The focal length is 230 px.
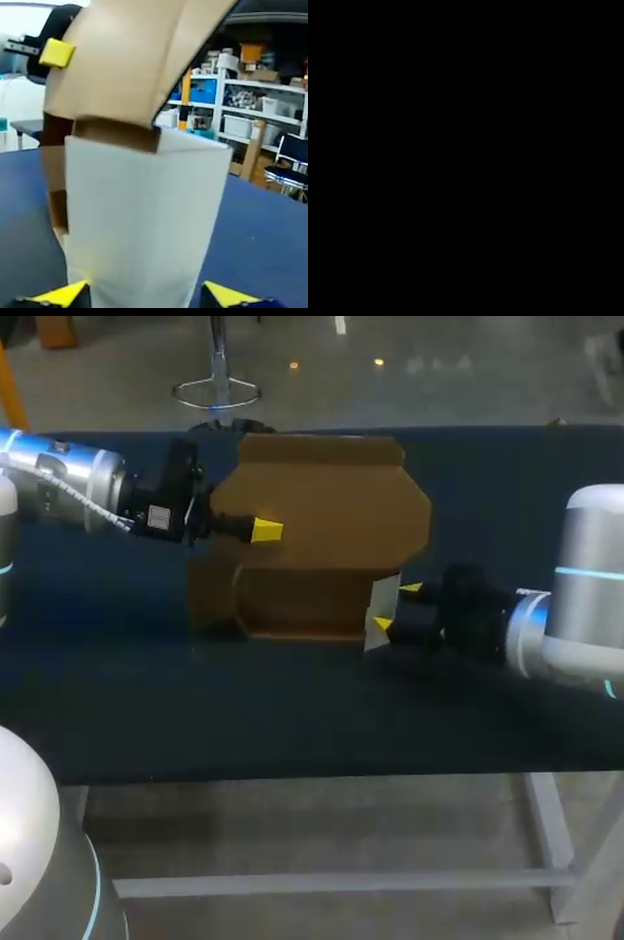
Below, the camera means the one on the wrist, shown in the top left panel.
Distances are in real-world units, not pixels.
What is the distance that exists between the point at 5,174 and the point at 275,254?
0.537 metres

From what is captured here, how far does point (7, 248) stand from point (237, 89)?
2.955 meters

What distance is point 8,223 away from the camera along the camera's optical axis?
0.249 metres

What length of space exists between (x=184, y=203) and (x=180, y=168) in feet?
0.045

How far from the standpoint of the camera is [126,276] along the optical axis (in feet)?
0.264

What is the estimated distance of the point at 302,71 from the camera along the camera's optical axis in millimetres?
1938

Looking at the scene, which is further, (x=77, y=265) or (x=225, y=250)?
(x=225, y=250)

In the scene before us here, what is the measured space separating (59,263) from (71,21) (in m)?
0.289

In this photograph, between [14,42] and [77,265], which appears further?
[14,42]

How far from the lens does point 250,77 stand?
2.438 m

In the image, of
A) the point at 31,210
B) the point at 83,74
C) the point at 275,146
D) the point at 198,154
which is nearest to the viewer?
the point at 198,154

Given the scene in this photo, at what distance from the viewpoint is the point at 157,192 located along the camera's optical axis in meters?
0.075

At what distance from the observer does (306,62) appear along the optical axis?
6.264 ft

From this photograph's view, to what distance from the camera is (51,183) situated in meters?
0.298

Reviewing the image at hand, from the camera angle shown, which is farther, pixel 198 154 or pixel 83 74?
pixel 83 74

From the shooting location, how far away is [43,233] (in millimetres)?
242

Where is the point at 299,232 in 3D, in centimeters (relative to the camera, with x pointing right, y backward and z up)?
(24.6, -31.0, -11.7)

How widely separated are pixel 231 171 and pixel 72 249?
9.688 feet

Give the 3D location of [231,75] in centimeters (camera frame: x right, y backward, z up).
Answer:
(99.5, -276.8, 105.1)

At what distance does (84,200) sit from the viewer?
0.306ft

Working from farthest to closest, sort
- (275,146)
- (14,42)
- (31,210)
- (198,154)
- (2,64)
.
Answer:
(275,146)
(2,64)
(31,210)
(14,42)
(198,154)

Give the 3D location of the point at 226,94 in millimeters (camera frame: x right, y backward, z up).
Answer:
(936, -2821, 800)

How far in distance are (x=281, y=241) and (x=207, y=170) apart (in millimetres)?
275
